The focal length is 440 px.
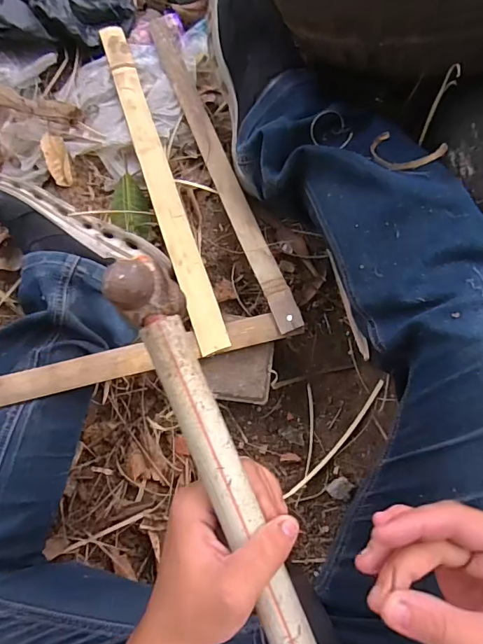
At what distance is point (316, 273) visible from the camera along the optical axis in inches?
22.15

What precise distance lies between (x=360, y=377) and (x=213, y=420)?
34.2cm

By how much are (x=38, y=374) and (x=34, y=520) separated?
15.0cm

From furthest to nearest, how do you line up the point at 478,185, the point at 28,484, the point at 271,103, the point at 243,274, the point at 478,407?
the point at 243,274 → the point at 271,103 → the point at 28,484 → the point at 478,185 → the point at 478,407

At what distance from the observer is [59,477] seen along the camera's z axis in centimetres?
49.0

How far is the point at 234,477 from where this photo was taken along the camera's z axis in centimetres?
25.3

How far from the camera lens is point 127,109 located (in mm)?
613

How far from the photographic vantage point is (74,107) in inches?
24.83

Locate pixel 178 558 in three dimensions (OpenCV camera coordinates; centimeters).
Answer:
(-3.7, 13.8, 25.7)

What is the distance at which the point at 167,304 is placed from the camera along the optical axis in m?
0.257

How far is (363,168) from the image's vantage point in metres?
0.415

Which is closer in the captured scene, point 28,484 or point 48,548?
point 28,484

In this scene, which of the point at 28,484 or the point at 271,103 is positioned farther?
the point at 271,103

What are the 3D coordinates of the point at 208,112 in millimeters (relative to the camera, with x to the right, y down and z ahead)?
(-45, -292, 613)

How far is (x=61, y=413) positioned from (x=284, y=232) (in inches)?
13.80

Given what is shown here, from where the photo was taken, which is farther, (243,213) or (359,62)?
(243,213)

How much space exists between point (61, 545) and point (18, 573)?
0.403 feet

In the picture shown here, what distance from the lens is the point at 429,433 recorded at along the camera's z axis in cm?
34.0

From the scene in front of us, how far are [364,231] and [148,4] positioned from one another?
1.891 ft

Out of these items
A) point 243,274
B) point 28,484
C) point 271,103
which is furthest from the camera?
point 243,274

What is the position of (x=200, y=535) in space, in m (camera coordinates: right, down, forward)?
(-0.024, 0.125, 0.257)

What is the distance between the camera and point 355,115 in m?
0.481

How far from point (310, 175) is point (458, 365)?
0.840 feet
